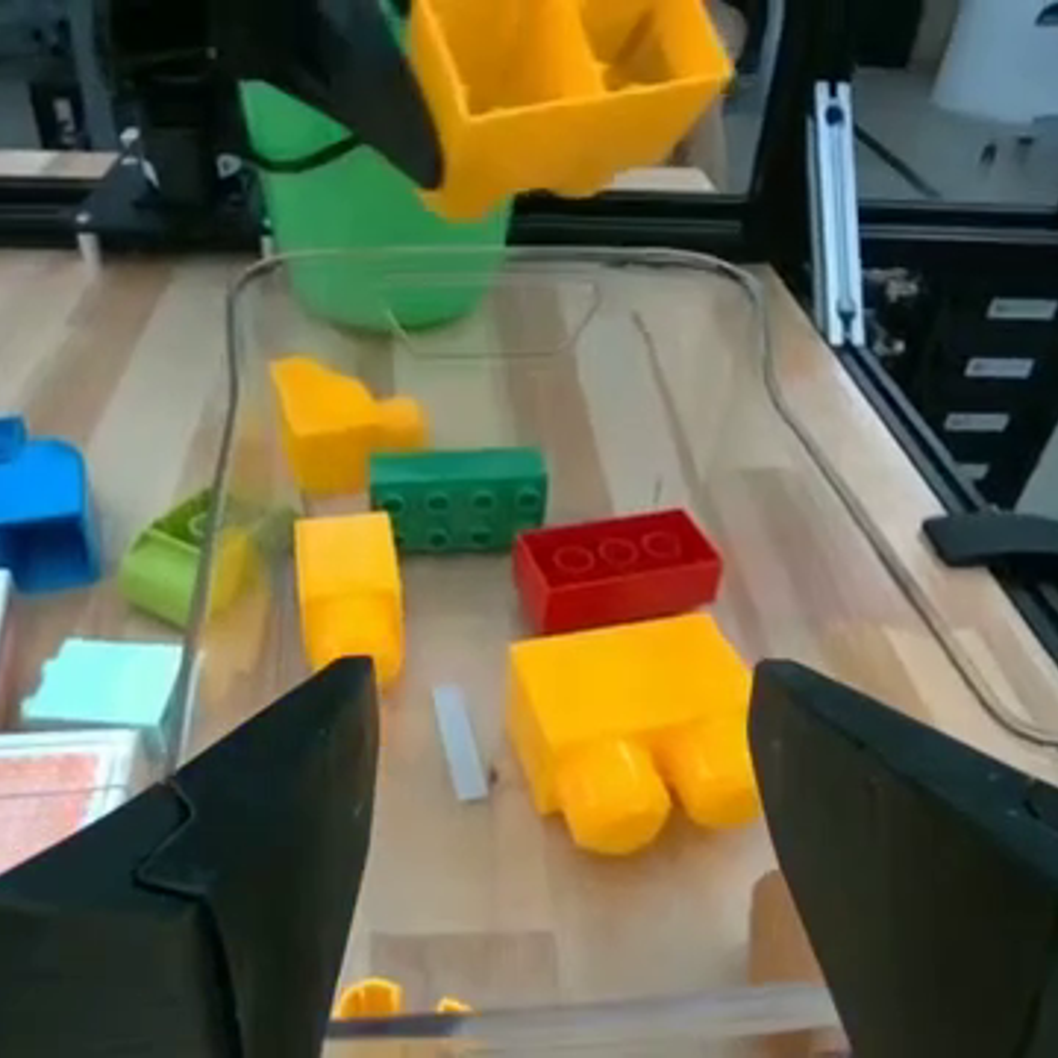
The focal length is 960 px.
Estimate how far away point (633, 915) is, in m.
0.248
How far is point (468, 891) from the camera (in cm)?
25.1
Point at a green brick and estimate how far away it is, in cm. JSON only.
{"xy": [454, 492], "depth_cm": 33.6}
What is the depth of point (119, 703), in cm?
27.6
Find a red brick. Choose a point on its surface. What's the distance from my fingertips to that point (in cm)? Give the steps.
Where the fingertips would meet: at (576, 704), depth ≈ 11.0 cm
Red brick: at (615, 562), depth ≈ 32.0 cm
Ahead = object depth − fingertip depth = 32.0 − 11.0 = 21.0 cm
Right of the fingertips ≈ 3.3 cm
Down from the fingertips ≈ -1.1 cm
Distance = √(ahead² + right² + down²) = √(21.0² + 3.3² + (-1.1)²) = 21.3 cm
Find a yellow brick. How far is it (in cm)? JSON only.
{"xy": [556, 89], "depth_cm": 21.7}
